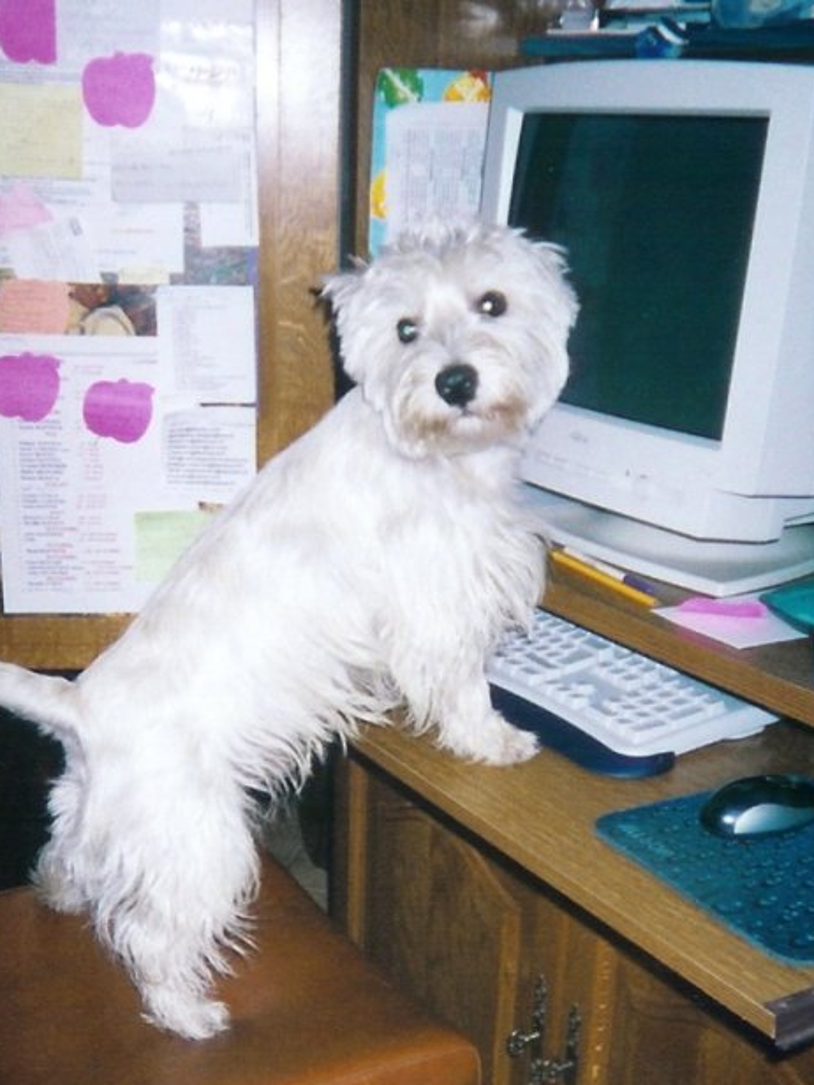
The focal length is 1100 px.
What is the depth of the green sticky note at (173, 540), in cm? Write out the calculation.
Edges: (135, 516), (211, 516)
True span across the view ≈ 12.6 cm
Span in the image = 211 - 135 = 76 px
Distance = focal length * true span / span in the image = 1100 * 12.6 / 76 = 182.4 cm
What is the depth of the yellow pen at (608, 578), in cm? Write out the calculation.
Edges: (549, 551), (657, 604)
True span across the view ≈ 16.1 cm
Span in the image = sqrt((657 - 549)^2 + (604 - 551)^2) = 120 px
Distance = focal length * true span / span in the image = 1100 * 16.1 / 120 = 147.6 cm
